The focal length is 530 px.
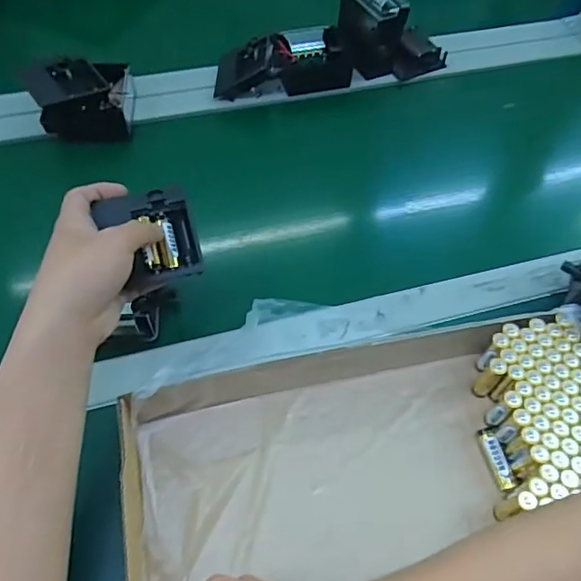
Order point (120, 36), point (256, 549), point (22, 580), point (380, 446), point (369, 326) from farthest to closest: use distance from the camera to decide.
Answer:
point (120, 36), point (369, 326), point (380, 446), point (256, 549), point (22, 580)

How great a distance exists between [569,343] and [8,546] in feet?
1.411

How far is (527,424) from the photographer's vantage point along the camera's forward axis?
1.310ft

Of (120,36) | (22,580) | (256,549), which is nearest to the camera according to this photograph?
(22,580)

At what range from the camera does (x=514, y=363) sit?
0.424 m

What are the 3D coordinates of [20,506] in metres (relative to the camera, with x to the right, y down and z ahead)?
(-0.161, 0.129, 0.314)

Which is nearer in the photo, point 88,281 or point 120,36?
point 88,281

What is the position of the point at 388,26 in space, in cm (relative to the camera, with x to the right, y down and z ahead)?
(12.0, -32.5, 64.7)

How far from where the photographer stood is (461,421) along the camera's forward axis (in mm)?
444

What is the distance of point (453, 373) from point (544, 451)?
10.2 centimetres

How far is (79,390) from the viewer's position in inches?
13.91

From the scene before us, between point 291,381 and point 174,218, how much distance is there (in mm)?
171

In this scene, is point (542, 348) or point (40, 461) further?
point (542, 348)

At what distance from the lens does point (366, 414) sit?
442 millimetres

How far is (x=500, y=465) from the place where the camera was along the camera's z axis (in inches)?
16.41

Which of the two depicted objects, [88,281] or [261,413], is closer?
[88,281]

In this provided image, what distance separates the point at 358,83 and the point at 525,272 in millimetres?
334

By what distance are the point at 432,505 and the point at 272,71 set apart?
1.779 ft

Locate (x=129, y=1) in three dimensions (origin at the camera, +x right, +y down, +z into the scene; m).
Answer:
(-0.275, -0.493, 0.897)

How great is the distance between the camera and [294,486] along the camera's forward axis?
0.410m

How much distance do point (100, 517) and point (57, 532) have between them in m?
0.048

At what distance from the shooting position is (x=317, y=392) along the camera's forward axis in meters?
0.444

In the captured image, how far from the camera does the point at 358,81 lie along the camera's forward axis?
686 mm
